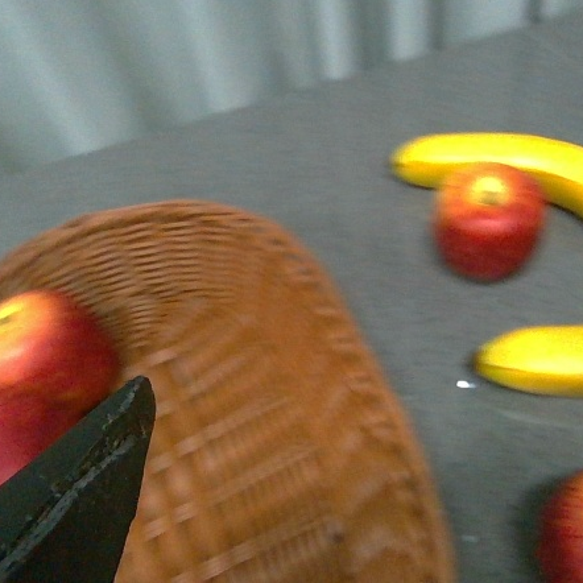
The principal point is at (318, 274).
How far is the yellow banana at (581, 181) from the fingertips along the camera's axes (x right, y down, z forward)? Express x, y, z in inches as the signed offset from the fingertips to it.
6.6, -3.3, 9.9

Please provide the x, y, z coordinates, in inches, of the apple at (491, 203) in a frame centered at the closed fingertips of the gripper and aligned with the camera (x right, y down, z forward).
3.6, -2.5, 8.2

